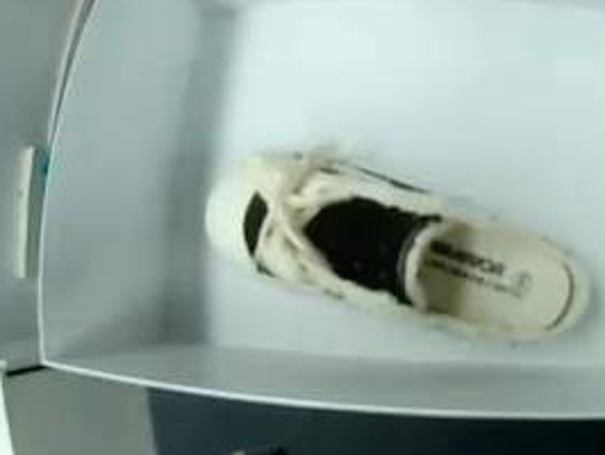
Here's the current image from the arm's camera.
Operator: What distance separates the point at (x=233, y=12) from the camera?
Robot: 16.2 inches.
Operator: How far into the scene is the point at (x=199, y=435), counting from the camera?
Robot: 14.8 inches.
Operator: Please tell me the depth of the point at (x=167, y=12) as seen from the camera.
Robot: 14.3 inches.
